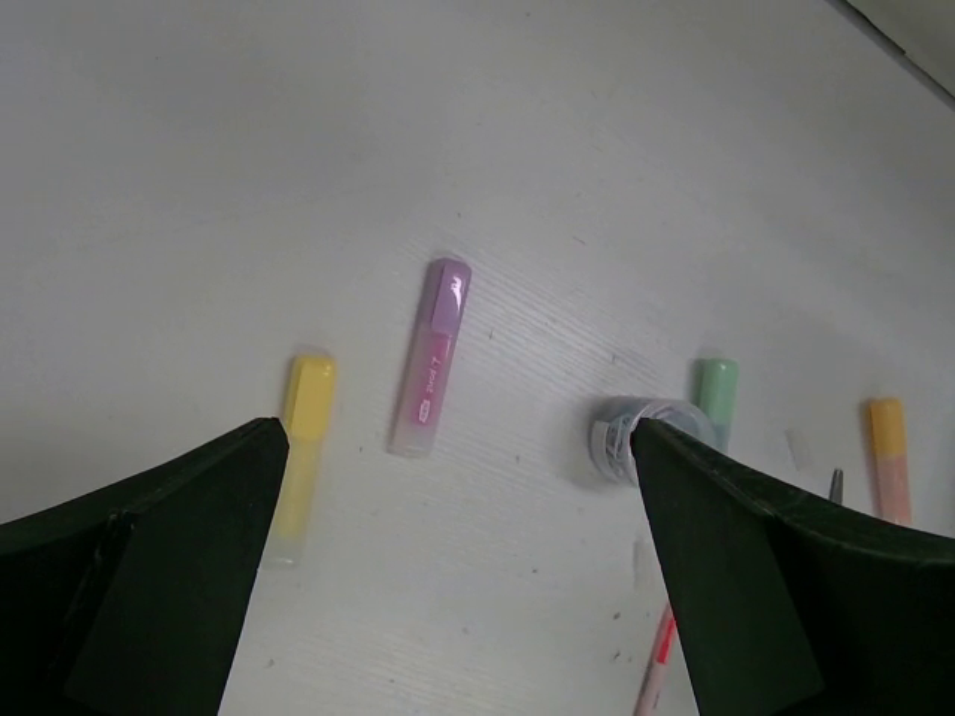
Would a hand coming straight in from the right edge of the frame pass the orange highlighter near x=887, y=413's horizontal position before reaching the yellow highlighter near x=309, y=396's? Yes
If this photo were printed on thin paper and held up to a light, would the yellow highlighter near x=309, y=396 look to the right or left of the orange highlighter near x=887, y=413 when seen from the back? Right
